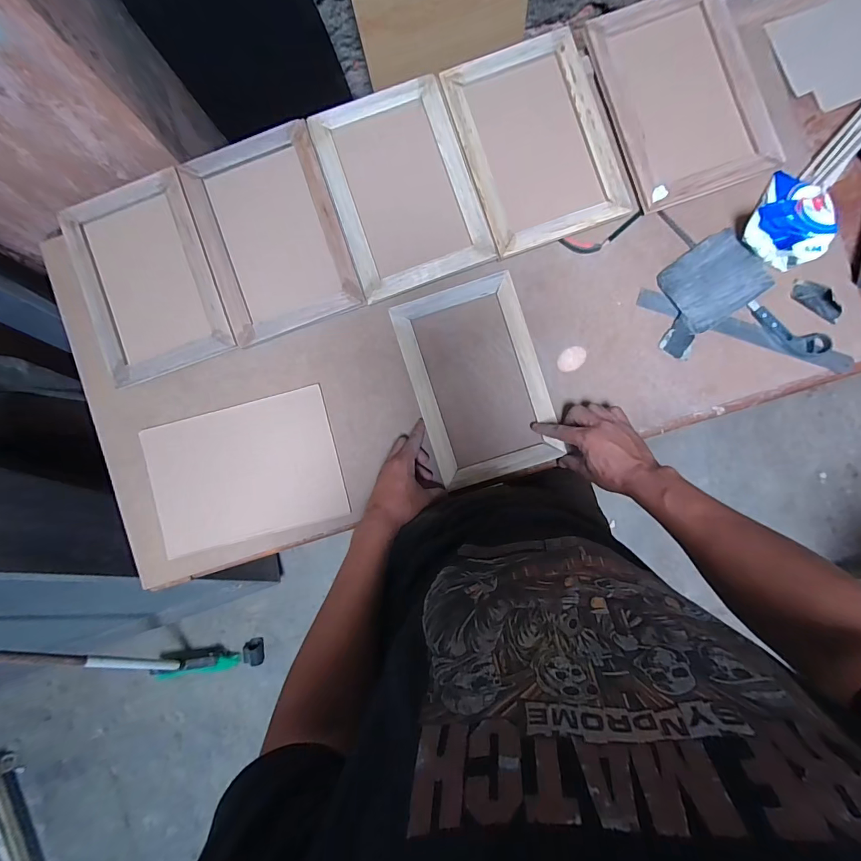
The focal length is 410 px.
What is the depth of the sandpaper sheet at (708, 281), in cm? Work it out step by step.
Edges: (678, 313), (757, 256)
True size: about 14.7 cm
Size in pixels = sqrt((757 - 678)^2 + (313 - 256)^2) = 97 px
Depth = focal length * true size / size in pixels = 410 * 14.7 / 97 = 62.1 cm
